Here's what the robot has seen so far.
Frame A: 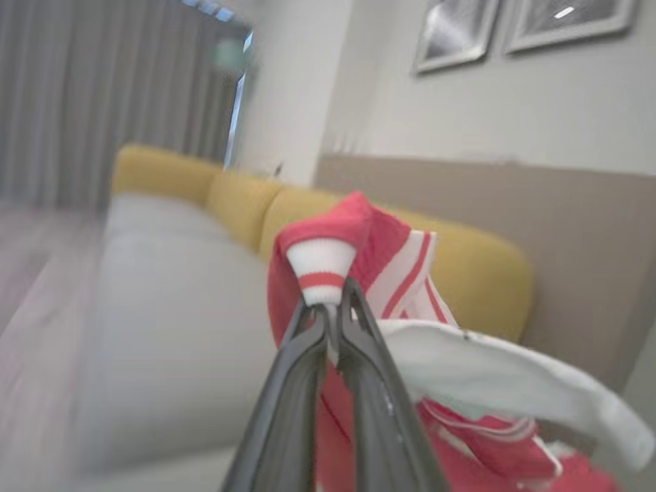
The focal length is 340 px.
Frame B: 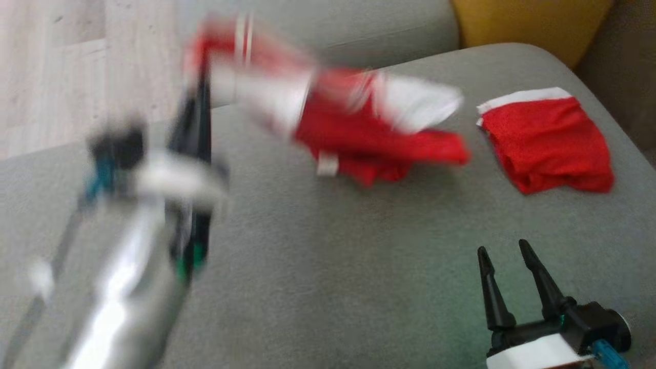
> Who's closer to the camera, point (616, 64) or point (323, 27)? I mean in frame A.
point (616, 64)
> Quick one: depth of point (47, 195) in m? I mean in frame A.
2.76 m
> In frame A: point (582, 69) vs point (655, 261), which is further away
point (582, 69)
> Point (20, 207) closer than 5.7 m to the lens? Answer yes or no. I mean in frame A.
yes
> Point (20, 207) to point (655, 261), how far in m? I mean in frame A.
3.59 m
